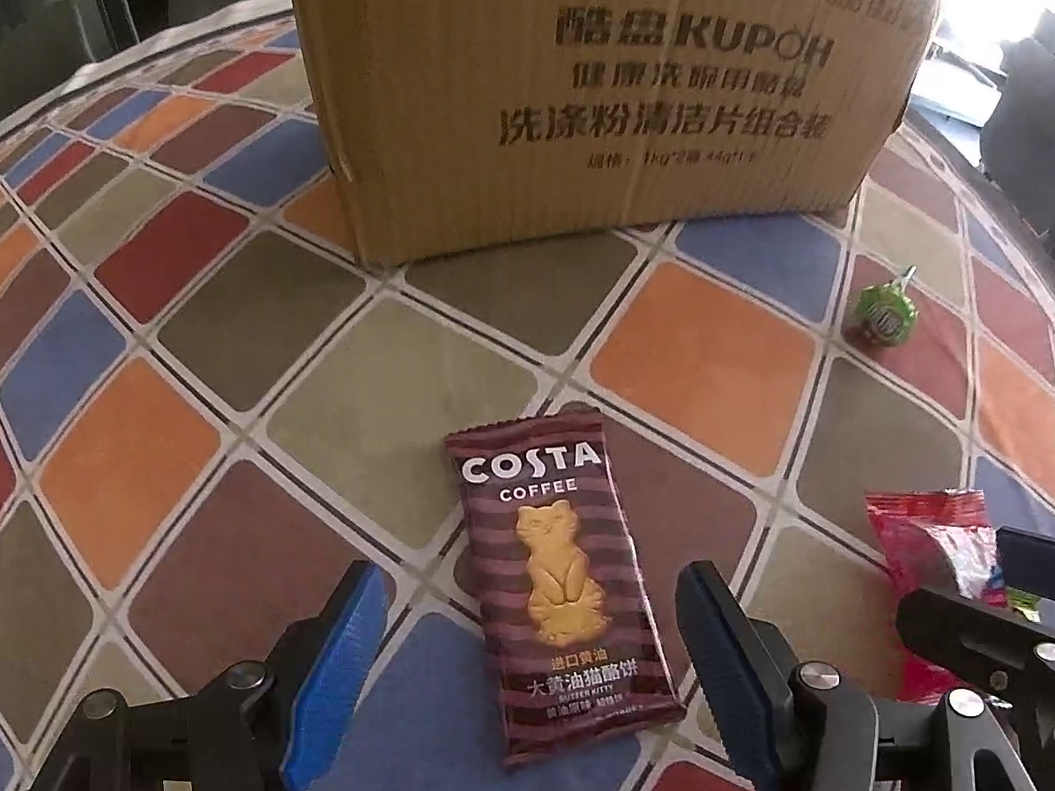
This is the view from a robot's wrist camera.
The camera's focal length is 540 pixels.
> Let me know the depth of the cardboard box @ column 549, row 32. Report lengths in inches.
roughly 4.6 inches
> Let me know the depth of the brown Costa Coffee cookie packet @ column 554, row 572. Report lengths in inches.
roughly 5.2 inches
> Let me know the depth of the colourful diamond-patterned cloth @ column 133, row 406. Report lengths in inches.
roughly 6.2 inches
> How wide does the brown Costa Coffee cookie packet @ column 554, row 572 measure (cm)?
roughly 4.1 centimeters
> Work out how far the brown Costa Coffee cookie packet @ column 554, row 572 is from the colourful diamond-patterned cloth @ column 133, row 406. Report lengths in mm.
roughly 159 millimeters
